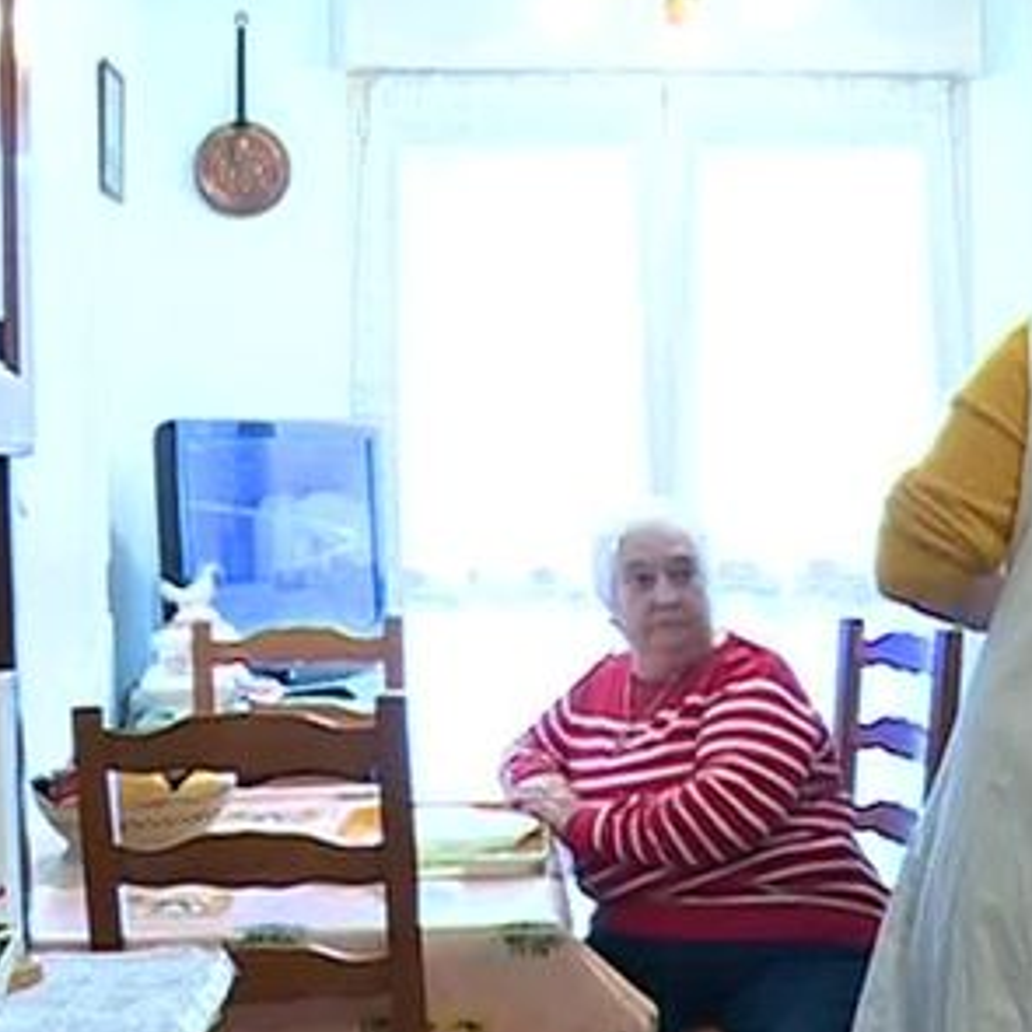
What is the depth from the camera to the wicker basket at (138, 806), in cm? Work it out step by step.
Opposite edges: (33, 795), (234, 791)
Actual size parallel to the image plane ≈ 24.2 cm
Size in pixels = √((234 - 33)² + (795 - 791)²) = 201 px
Focal length ≈ 2260 px
Distance = focal length × actual size / size in pixels = 2260 × 24.2 / 201 = 272.1 cm
